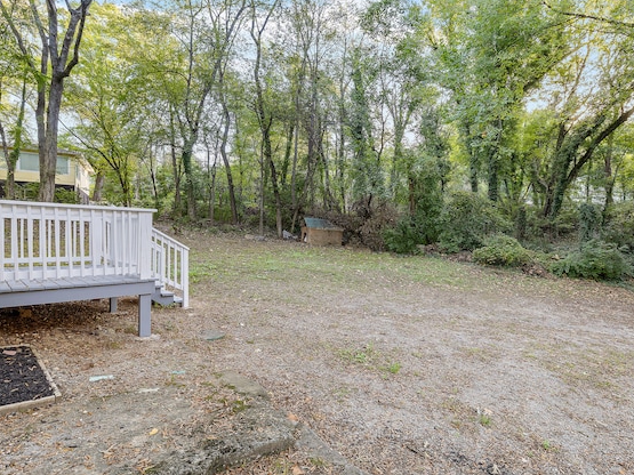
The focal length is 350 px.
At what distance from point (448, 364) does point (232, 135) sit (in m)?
13.5

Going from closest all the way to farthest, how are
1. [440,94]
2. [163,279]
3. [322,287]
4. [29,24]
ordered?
[163,279] → [322,287] → [29,24] → [440,94]

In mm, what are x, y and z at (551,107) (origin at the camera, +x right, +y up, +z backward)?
(8291, 4582, -12181)

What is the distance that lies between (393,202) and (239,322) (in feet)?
28.6

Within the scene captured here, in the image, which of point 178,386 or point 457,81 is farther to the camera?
point 457,81

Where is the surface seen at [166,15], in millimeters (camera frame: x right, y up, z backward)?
(-5509, 8154, -13219)

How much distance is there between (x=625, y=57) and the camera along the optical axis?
8425mm

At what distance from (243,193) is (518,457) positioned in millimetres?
15801

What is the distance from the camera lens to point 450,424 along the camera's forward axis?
2.48m

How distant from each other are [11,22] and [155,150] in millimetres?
6049

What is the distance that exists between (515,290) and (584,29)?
661 cm

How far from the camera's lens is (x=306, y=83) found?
41.4 ft

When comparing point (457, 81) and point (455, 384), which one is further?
point (457, 81)

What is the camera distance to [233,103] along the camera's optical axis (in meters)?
13.4

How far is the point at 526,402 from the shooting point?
2.83 meters

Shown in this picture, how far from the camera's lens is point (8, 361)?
2832 mm

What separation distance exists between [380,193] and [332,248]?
8.39ft

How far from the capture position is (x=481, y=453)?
86.1 inches

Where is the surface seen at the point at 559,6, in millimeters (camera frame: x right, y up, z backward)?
(5582, 5324, -7912)

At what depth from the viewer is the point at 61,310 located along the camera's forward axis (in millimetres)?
4398

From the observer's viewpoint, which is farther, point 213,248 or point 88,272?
point 213,248

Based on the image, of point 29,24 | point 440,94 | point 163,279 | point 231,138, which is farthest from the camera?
point 231,138

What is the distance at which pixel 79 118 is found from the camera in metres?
14.6
